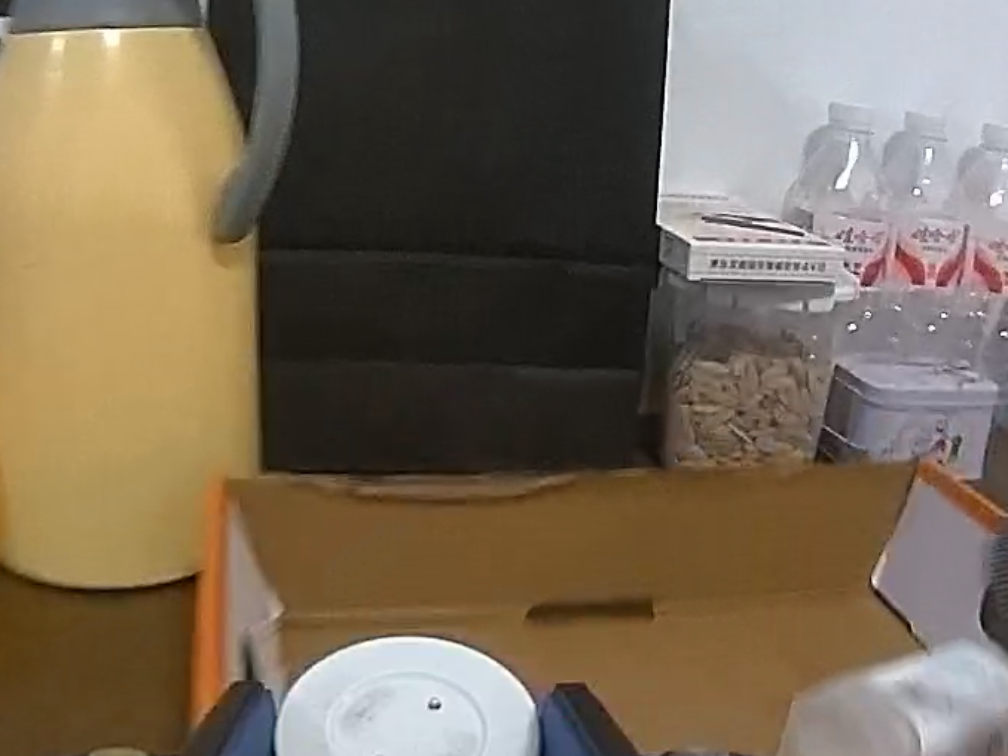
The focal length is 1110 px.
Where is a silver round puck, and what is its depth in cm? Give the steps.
Pixel: (406, 746)
Edges: (277, 753), (540, 753)
Apparent size = 540 - 277 = 263 px
Actual size: about 3.2 cm
Distance = focal length * actual size / apparent size = 1110 * 3.2 / 263 = 13.5 cm
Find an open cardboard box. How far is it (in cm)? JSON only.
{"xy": [570, 575], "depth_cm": 48.2}
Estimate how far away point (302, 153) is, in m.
0.59
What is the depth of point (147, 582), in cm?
49.4
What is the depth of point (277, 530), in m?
0.45
